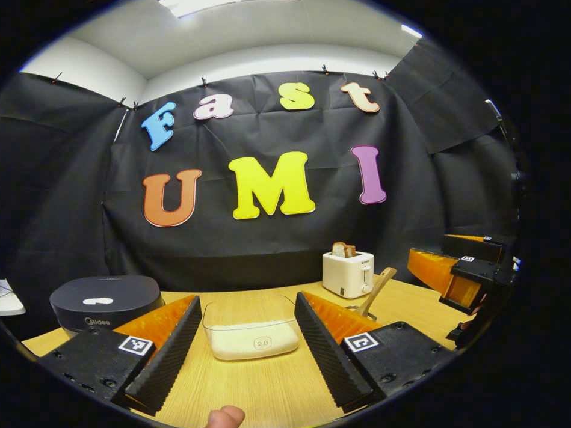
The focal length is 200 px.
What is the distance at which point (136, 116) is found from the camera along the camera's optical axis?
75.0 cm

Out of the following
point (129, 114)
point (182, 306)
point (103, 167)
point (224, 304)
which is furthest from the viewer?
point (129, 114)

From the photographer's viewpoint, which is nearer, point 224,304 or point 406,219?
point 224,304

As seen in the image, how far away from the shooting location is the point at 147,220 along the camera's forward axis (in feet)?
2.229

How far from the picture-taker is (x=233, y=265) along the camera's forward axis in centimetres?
70.4

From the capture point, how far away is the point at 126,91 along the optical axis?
27.88 inches

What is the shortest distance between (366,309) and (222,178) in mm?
711

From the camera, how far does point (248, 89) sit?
0.784m

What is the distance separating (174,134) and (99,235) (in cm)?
69.3

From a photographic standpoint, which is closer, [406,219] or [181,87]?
[406,219]

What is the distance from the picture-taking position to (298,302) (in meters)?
0.140

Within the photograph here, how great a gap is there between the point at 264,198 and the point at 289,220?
0.135 metres

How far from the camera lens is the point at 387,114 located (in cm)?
70.7

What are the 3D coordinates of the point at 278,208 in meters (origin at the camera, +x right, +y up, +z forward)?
(-0.027, 0.022, 0.729)

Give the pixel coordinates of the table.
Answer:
(263,389)

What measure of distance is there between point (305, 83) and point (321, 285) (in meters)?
1.078

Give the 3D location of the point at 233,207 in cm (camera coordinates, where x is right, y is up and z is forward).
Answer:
(-20.2, 3.1, 73.1)

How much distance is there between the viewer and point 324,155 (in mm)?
739
